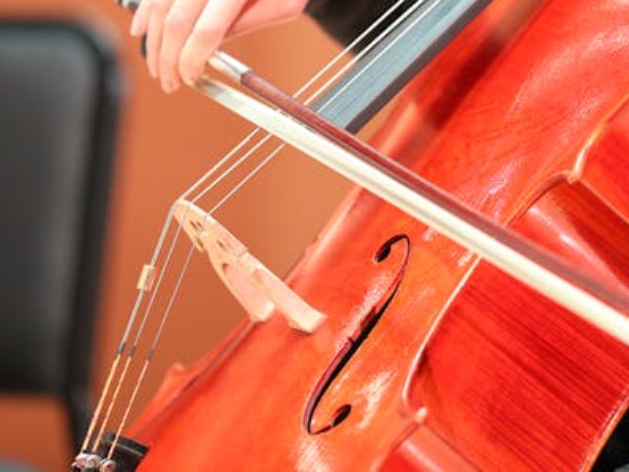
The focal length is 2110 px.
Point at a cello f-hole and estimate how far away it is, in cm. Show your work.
Pixel: (354, 341)
Endpoints: (310, 433), (405, 236)
Size in the image = sqrt((405 - 310)^2 + (433 - 236)^2) = 219 px
Real size: about 13.7 cm
Distance from the camera = focal length * real size / size in the image = 2110 * 13.7 / 219 = 132.0 cm
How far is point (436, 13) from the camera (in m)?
1.470
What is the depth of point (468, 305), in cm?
130.9
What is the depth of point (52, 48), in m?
2.206
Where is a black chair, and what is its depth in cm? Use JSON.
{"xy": [2, 187], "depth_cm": 220.2}
